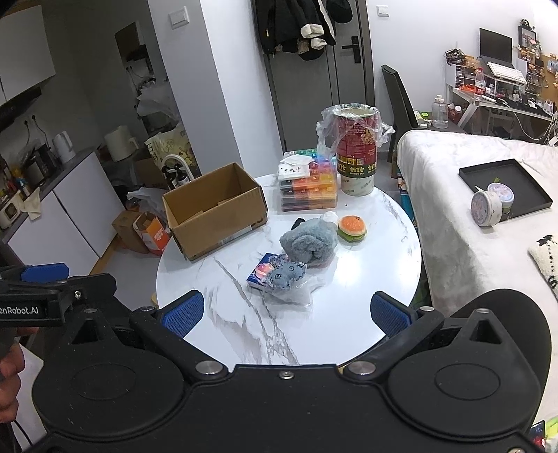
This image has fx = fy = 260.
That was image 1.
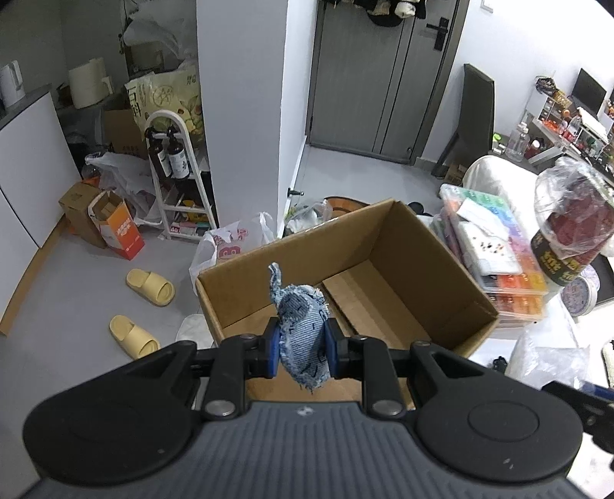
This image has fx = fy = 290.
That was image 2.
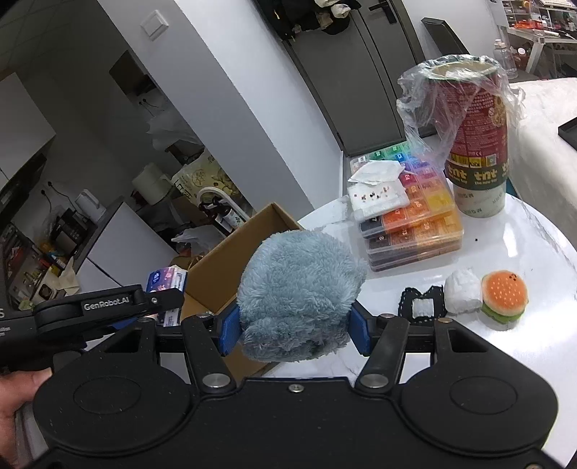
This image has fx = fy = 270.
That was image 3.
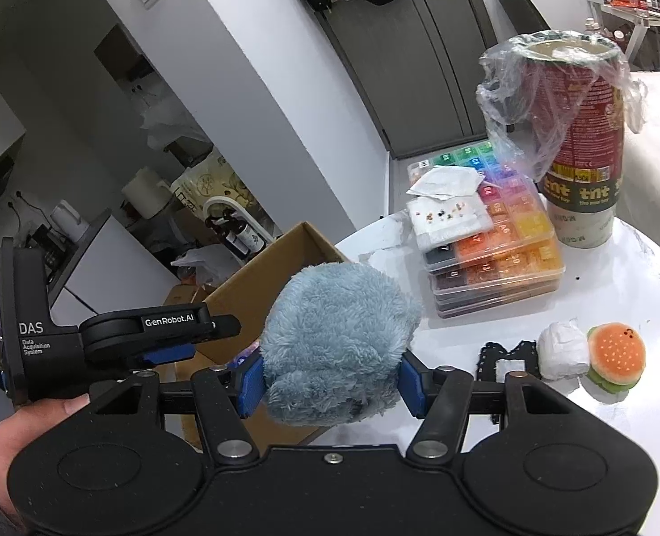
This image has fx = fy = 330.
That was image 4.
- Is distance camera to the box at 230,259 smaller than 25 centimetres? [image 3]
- No.
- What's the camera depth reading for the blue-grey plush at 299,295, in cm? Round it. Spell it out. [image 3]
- Twelve centimetres.
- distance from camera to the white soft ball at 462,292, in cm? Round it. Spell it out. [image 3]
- Twenty-four centimetres.
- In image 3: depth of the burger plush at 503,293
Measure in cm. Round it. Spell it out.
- Twenty-one centimetres.
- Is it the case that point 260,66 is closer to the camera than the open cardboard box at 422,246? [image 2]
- No.
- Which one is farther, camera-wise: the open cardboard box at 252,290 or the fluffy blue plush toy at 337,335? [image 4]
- The open cardboard box.
